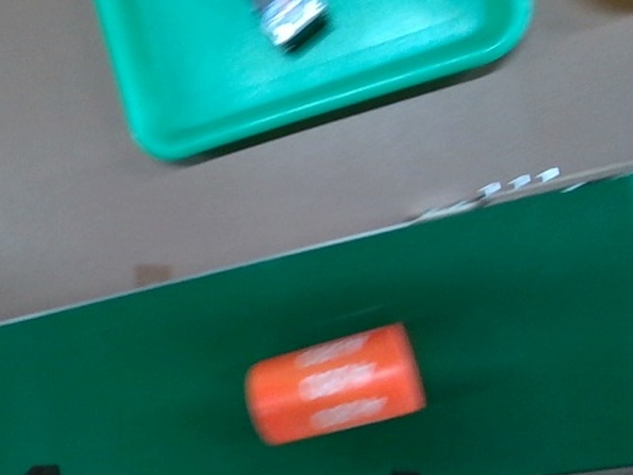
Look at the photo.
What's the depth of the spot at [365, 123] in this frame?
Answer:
37 cm
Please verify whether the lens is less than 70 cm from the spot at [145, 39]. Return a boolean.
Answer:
true
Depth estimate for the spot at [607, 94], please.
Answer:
35 cm
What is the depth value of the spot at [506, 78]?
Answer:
36 cm
